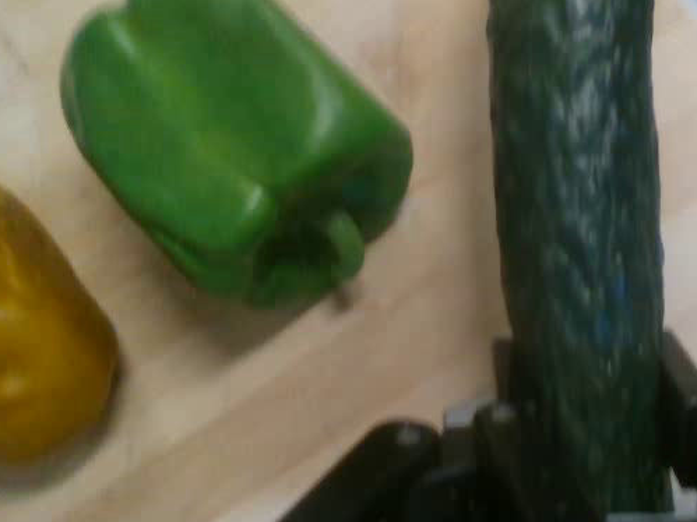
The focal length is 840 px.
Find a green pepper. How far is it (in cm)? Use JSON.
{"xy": [229, 138], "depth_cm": 18.8}
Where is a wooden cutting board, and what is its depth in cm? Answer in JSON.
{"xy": [419, 342], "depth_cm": 24.1}
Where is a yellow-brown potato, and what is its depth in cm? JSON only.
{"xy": [34, 342], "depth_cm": 20.5}
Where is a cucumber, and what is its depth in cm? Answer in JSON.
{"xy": [574, 187], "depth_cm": 15.8}
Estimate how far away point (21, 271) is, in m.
0.211
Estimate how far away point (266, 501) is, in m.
0.234
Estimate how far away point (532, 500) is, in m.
0.106
